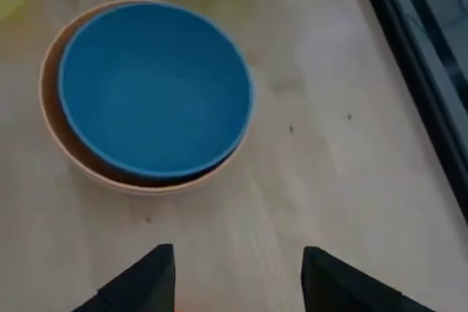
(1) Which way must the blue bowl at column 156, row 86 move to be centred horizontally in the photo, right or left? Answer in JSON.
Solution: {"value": "right"}
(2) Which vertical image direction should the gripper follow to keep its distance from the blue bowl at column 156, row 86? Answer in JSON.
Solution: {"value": "down"}
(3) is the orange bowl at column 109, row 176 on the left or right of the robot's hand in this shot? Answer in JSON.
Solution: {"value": "left"}
